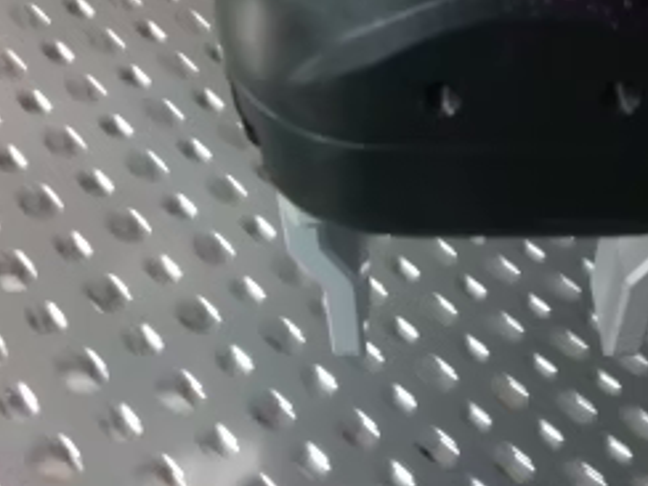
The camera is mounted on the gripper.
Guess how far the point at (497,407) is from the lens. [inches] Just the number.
8
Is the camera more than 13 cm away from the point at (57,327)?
yes
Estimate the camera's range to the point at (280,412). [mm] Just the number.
184
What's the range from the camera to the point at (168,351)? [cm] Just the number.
19
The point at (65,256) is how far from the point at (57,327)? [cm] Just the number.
2
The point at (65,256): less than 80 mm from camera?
no
